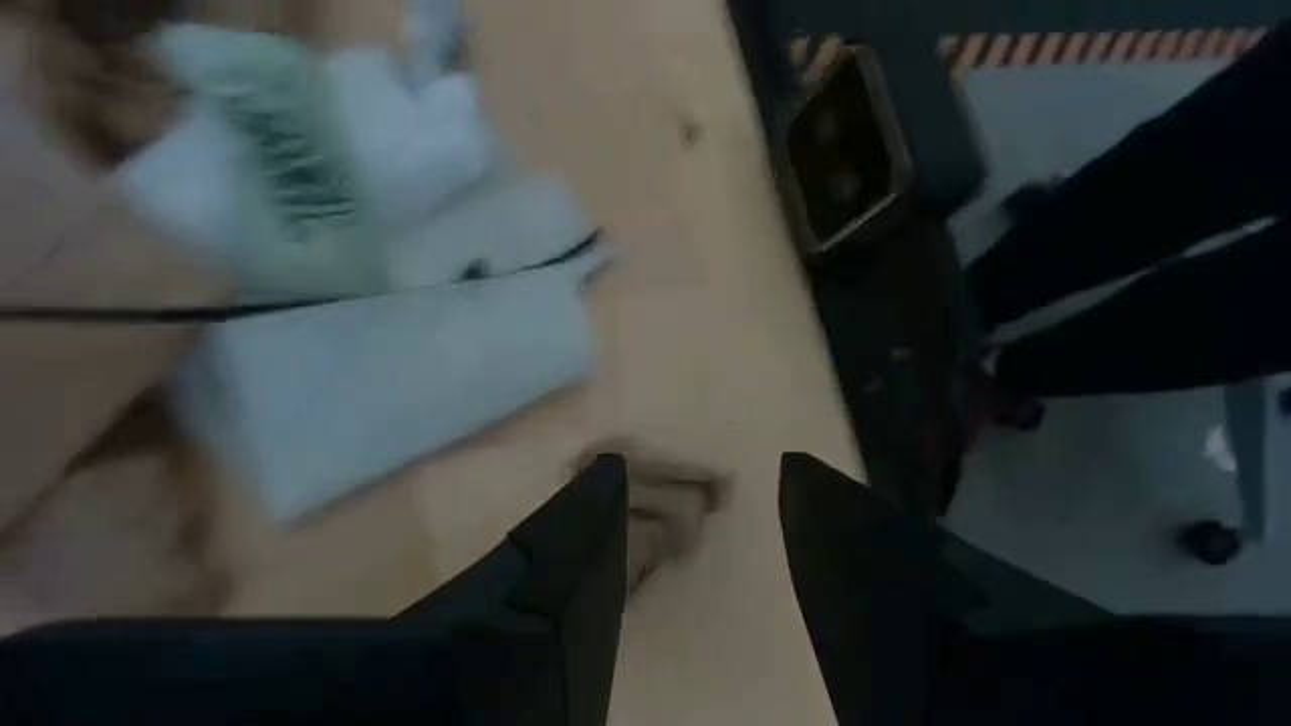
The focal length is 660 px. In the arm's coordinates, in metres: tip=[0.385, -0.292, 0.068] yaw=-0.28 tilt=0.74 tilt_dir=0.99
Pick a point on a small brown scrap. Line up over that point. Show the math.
Small brown scrap: at (666, 503)
Spot straight below the gripper: (623, 527)
Error right in the picture ≈ 0.009 m
Error up in the picture ≈ 0.005 m
Picture right, in the arm's axes = (cos(yaw), sin(yaw)) = (cos(-0.28), sin(-0.28)) = (0.961, -0.276)
Picture up, in the arm's axes = (-sin(yaw), cos(yaw)) = (0.276, 0.961)
Move = error right · picture right + error up · picture up = 0.009 · (0.961, -0.276) + 0.005 · (0.276, 0.961) = (0.010, 0.002) m
New position = tip + move = (0.385, -0.292) + (0.010, 0.002) = (0.395, -0.290) m
Distance to move = √(0.010² + 0.002²) = 0.010 m
Lined up already (within 0.02 m)? 0.010 < 0.02, so yes
